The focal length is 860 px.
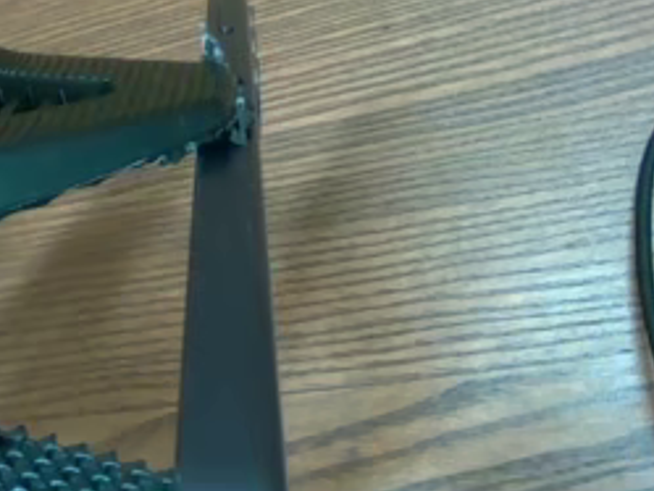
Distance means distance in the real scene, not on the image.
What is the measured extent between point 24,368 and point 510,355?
172mm

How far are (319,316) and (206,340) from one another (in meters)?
0.196

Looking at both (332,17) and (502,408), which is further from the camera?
(332,17)

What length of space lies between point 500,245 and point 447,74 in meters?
0.062

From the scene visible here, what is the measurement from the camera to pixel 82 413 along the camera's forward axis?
0.293m

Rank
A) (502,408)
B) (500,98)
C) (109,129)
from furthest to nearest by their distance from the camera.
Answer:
(500,98)
(502,408)
(109,129)

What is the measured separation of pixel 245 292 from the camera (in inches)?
3.54

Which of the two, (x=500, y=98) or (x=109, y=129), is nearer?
(x=109, y=129)

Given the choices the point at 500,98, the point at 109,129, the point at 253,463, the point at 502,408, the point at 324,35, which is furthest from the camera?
the point at 324,35

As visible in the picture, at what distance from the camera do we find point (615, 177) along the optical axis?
26.5 centimetres

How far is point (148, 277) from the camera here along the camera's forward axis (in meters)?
0.301

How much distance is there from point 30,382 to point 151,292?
0.184ft

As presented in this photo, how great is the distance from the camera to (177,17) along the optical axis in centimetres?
32.7

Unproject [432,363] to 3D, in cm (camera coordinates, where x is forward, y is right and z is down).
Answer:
(26.5, 3.2, 3.7)

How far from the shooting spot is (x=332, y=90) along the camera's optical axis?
30.0 centimetres

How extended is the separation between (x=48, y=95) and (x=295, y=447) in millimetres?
184

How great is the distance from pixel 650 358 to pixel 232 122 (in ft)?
0.583

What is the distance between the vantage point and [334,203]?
0.289m

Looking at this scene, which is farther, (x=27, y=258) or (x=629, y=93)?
(x=27, y=258)

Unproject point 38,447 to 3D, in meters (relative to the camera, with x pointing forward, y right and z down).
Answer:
(0.165, -0.057, 0.040)

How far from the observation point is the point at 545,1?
0.942ft

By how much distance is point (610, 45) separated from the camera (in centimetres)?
27.7

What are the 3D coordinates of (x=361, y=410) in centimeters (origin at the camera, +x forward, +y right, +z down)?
(26.8, 1.0, 5.2)
